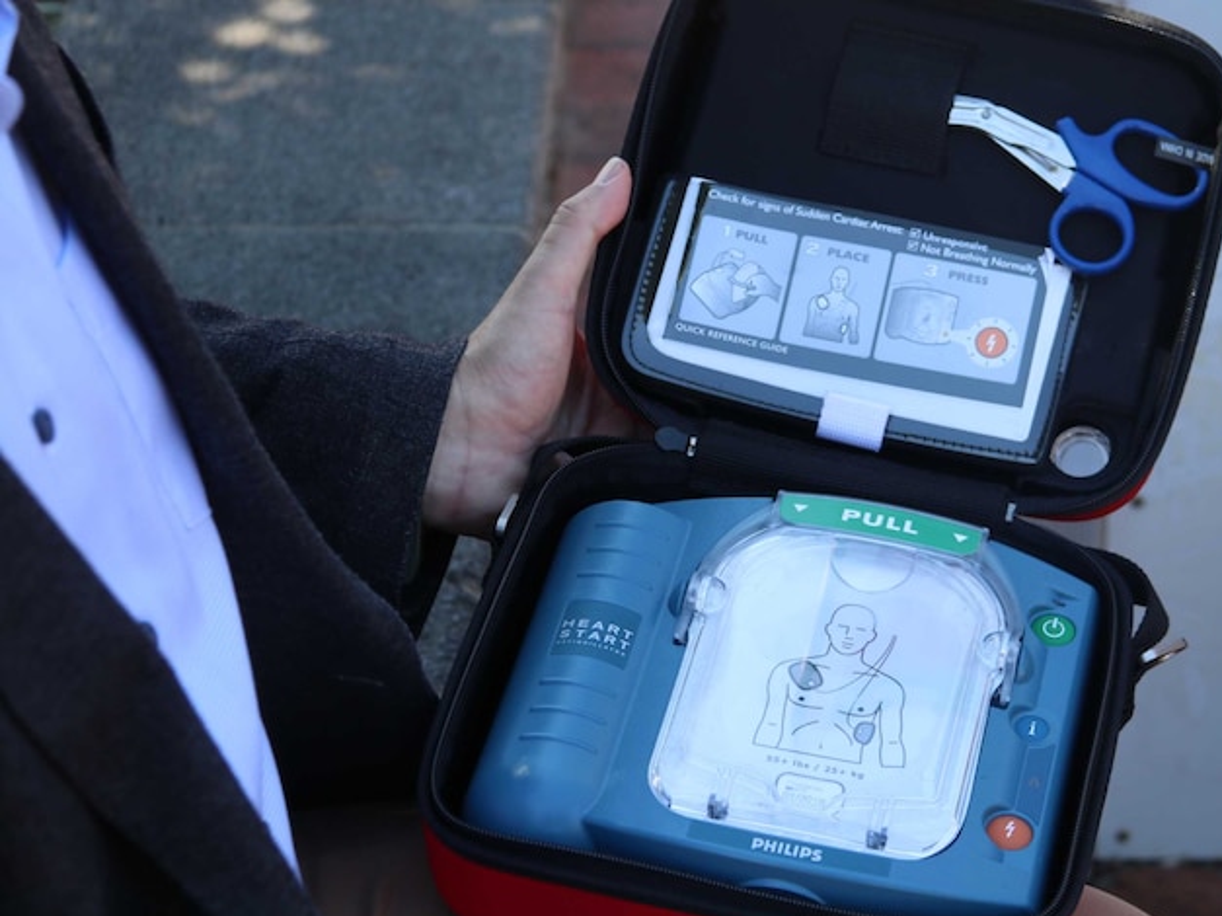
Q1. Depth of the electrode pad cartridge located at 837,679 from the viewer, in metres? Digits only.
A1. 0.924

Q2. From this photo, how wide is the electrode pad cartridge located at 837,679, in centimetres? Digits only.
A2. 13.1

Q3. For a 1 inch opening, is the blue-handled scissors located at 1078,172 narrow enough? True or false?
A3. False

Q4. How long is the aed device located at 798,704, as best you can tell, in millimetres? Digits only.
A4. 211

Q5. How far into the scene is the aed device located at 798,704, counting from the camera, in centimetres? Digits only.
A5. 91.7

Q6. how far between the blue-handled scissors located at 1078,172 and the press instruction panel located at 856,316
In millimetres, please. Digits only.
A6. 113

